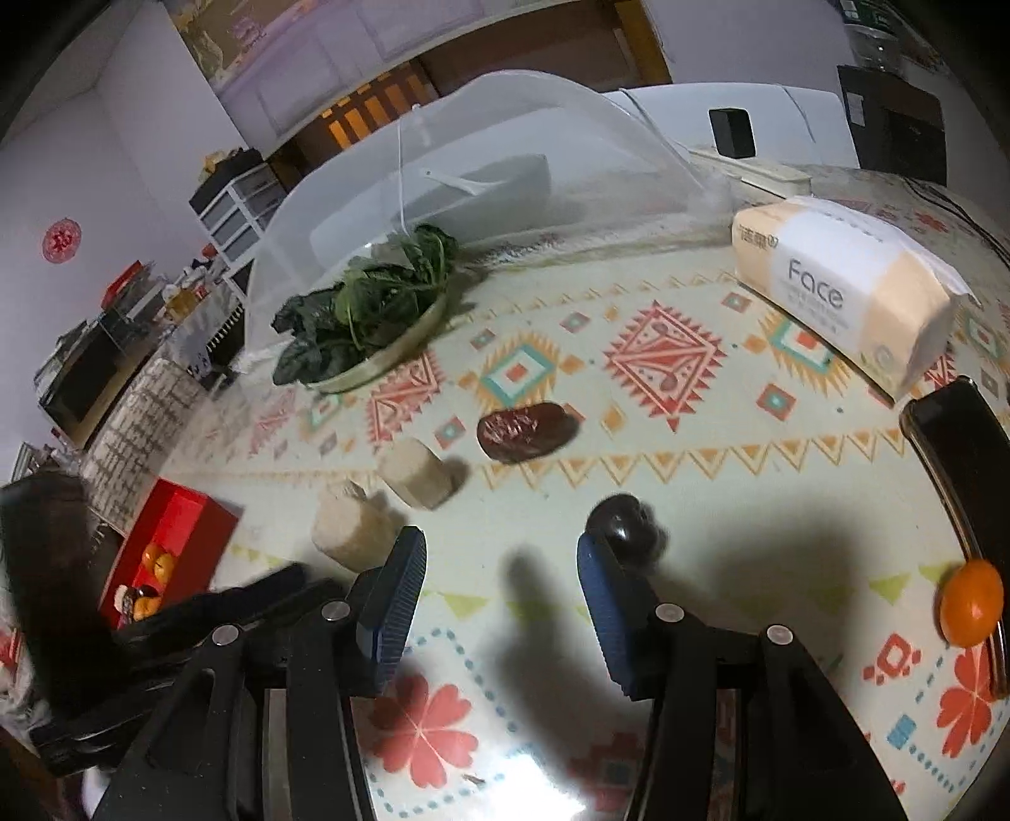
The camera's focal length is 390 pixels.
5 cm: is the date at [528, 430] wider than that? no
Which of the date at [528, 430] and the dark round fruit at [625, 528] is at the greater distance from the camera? date
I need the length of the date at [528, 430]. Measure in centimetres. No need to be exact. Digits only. 5
